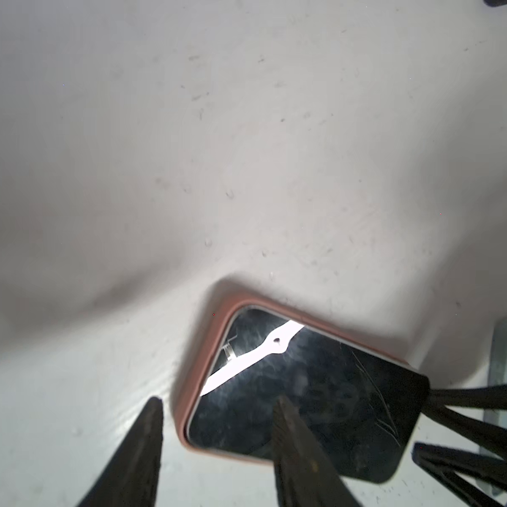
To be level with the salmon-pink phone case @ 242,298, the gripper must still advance 56mm.
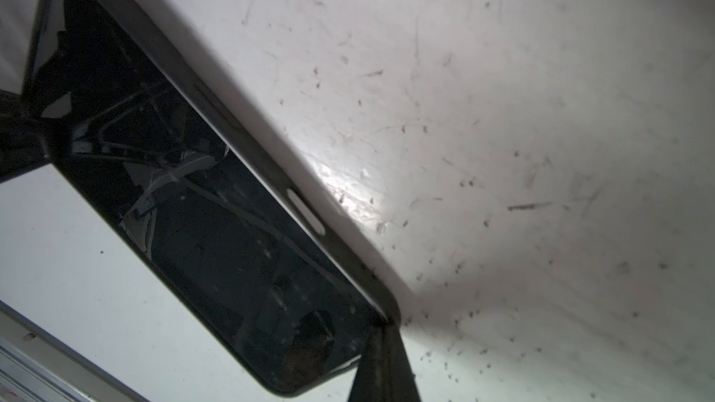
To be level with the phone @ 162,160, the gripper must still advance 22mm.
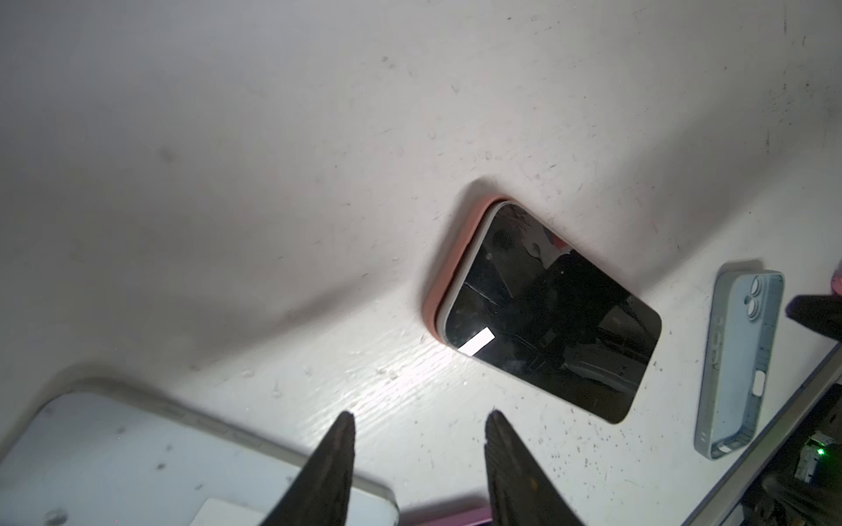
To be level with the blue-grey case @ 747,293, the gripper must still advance 139mm.
